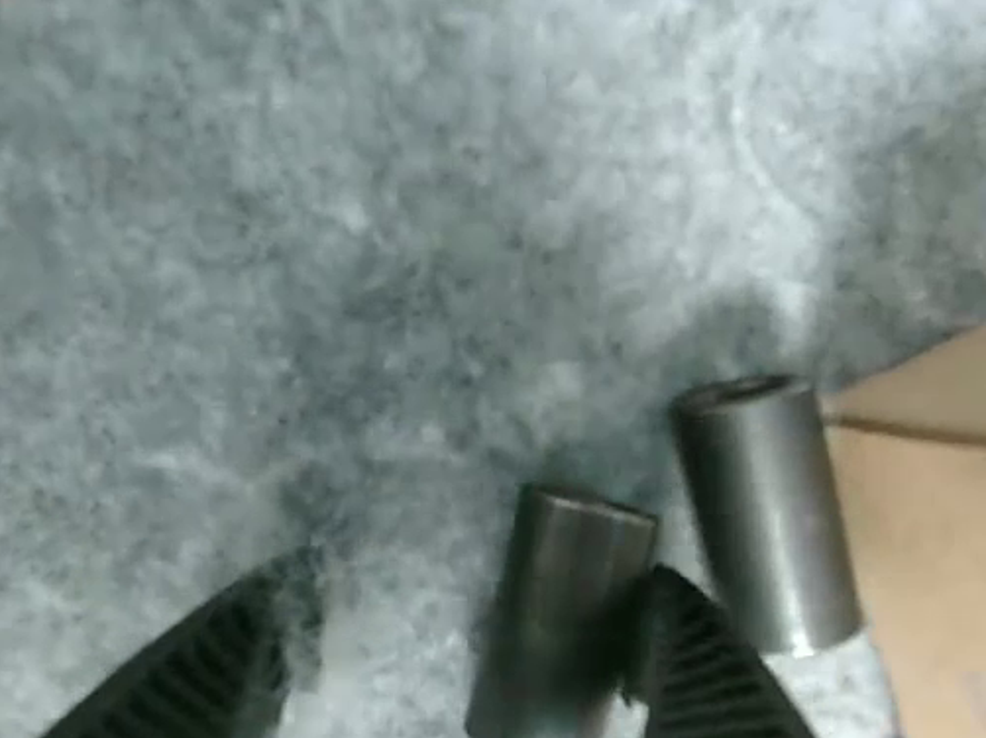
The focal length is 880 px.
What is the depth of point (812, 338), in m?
0.12
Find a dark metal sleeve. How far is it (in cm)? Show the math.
Position in the image: (562, 627)
Opposite edges: (492, 617), (627, 650)
Apparent span = √((627 - 492)² + (650 - 617)²) = 139 px
Actual span ≈ 1.8 cm
Depth = focal length · actual span / apparent span = 880 · 1.8 / 139 = 11.4 cm
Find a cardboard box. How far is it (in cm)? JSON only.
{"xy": [916, 536], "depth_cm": 11.7}
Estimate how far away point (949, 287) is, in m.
0.12
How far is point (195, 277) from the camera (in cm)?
11.2
